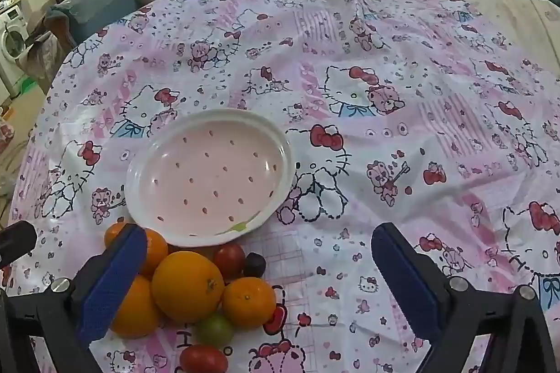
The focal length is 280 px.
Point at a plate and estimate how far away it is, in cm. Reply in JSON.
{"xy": [213, 174], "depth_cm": 33.6}
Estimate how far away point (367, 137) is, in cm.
33.1
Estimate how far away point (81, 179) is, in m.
0.317
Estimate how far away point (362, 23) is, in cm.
47.8
